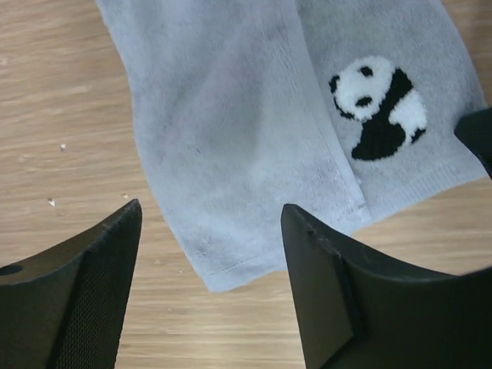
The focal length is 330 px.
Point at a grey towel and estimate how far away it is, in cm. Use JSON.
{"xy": [312, 86], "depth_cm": 21.0}
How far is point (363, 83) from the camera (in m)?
0.204
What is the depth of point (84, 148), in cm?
25.0
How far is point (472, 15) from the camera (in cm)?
18.4
